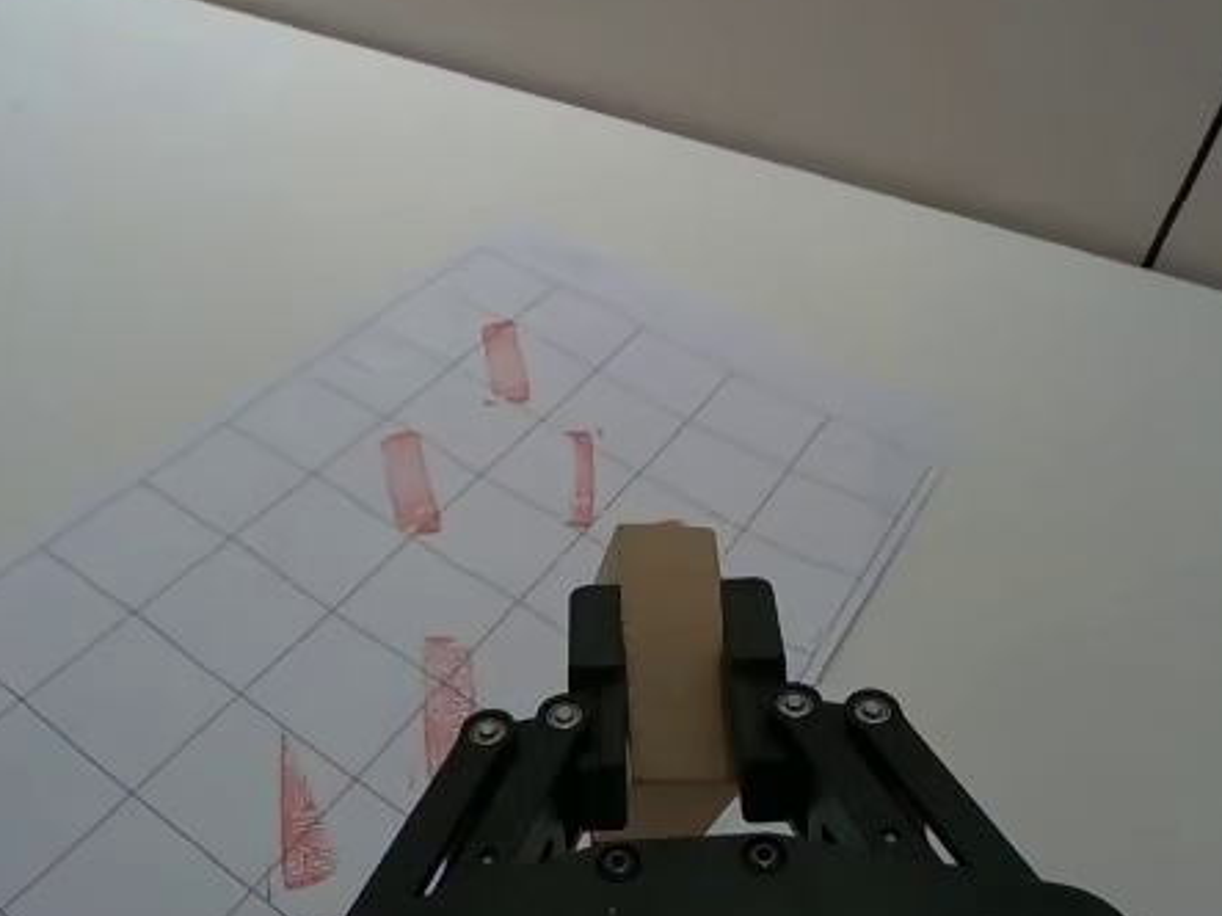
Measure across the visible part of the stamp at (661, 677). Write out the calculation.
True span ≈ 1.4 cm
Opposite edges: (626, 680), (722, 674)
Span in pixels = √((722 − 626)² + (680 − 674)²) = 96 px
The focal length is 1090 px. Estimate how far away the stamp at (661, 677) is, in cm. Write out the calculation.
Depth = focal length × true span / span in pixels = 1090 × 1.4 / 96 = 15.9 cm
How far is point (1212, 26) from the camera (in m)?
0.429
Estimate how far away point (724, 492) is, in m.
0.351
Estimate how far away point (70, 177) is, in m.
0.435
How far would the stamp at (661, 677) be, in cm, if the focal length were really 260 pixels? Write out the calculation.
Depth = focal length × true span / span in pixels = 260 × 1.4 / 96 = 3.8 cm
